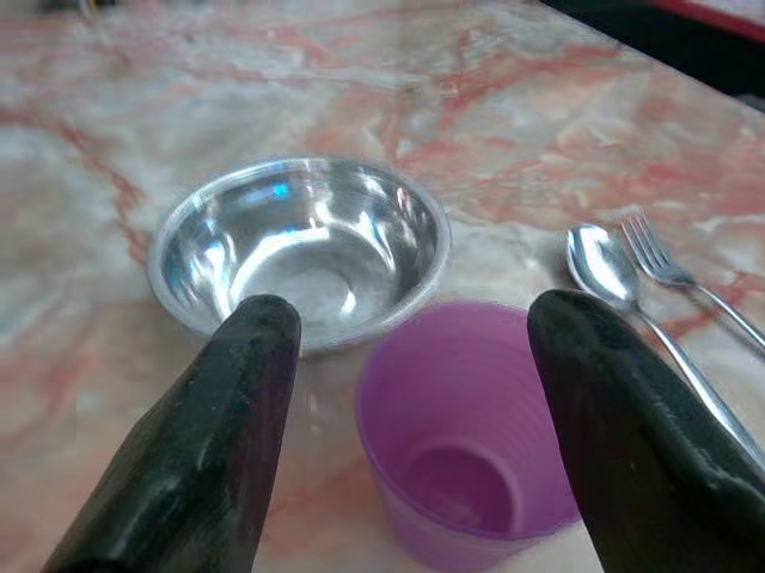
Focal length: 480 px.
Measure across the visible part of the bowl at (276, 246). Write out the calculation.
Real size ≈ 14.3 cm
Endpoints: (162, 228), (440, 273)
Apparent size = √((440 - 162)² + (273 - 228)²) = 282 px
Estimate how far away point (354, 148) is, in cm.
39.9
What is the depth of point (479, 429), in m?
0.19
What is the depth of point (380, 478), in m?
0.13
